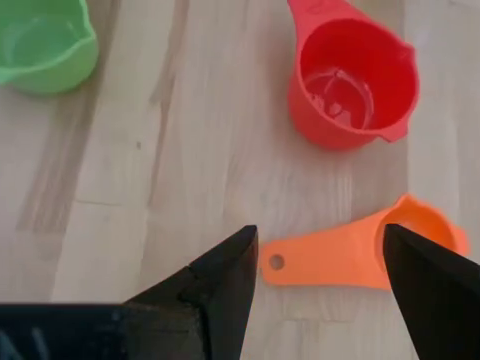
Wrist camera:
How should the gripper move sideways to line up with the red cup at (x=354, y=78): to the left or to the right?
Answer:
right
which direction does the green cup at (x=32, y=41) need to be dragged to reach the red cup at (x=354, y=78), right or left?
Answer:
right
